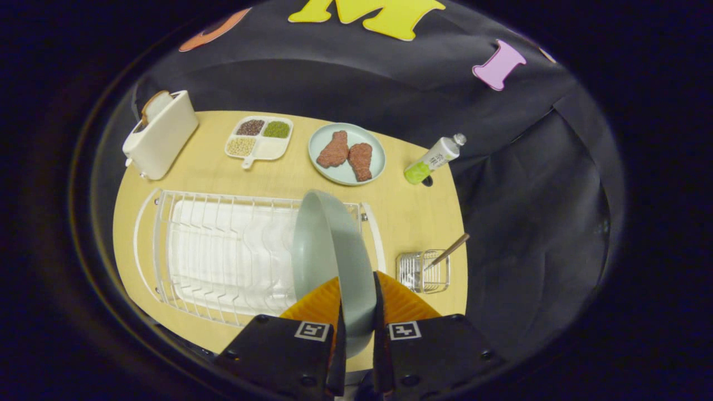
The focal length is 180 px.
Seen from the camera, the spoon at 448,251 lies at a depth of 30 cm.
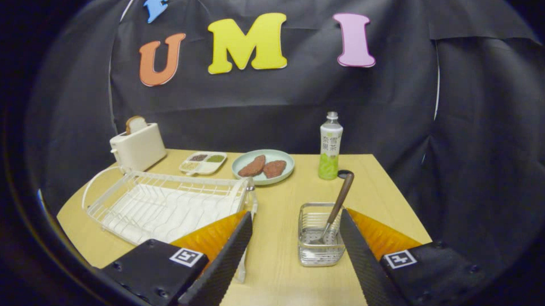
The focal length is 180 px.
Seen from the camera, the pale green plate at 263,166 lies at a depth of 59 cm.
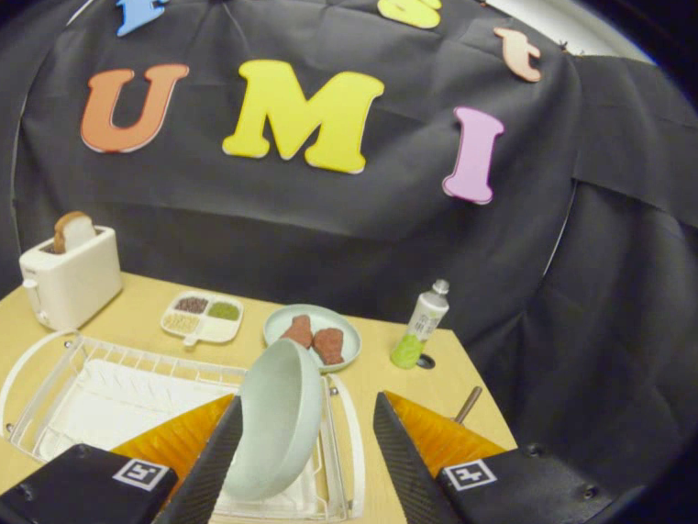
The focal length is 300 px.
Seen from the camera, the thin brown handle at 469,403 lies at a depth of 32 cm.
